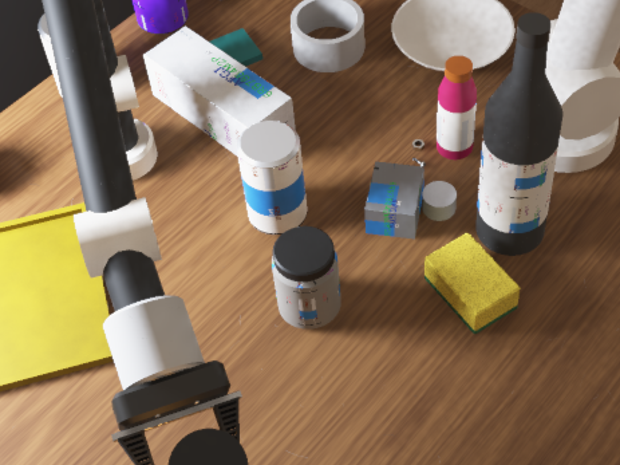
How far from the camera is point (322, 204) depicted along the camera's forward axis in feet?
4.23

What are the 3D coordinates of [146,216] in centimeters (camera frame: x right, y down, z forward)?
(-14.2, -1.4, 100.0)

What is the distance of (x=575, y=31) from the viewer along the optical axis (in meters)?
1.17

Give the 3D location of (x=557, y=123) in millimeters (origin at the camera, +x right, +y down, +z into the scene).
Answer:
(239, -105, 1086)

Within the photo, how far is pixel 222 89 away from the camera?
131.3 cm

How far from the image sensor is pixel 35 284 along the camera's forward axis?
1243mm

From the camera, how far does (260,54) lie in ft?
4.69

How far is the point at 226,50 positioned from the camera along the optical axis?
1.44 metres

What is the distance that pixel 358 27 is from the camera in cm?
139.3

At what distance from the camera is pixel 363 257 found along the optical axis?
4.066 feet

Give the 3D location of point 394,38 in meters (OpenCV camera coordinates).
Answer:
(0.105, -0.241, 1.406)

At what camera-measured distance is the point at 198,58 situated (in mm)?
1347
